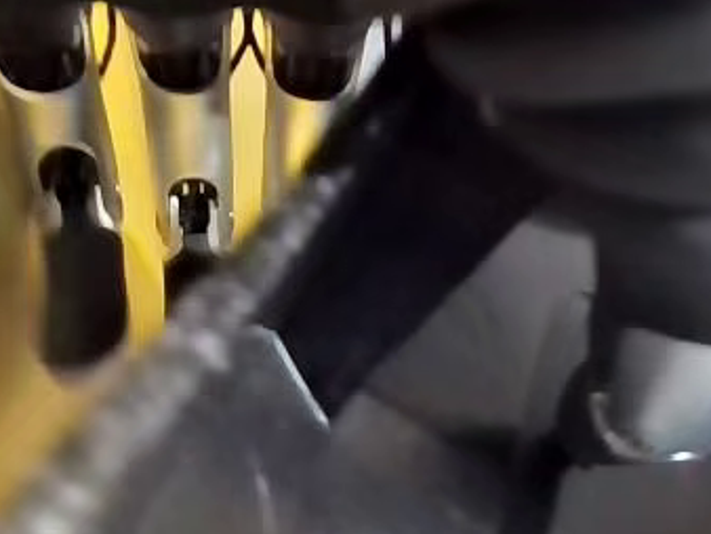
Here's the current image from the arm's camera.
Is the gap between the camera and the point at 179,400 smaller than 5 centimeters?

No

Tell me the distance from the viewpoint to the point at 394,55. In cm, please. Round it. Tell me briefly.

Relative to the camera, the point at 394,55 sits at a depth of 13 centimeters.

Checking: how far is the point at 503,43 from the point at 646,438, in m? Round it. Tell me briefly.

Measured in 3D, the distance from the point at 503,43 to the point at 646,438 is 0.07 meters.

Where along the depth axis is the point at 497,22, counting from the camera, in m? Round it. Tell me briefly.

Measured from the camera, the point at 497,22 is 0.07 meters away.

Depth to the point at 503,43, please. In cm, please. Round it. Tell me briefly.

Looking through the camera, the point at 503,43 is about 7 centimeters away.

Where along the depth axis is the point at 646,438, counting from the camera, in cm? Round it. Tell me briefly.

The estimated depth of the point at 646,438 from the camera is 11 centimeters.

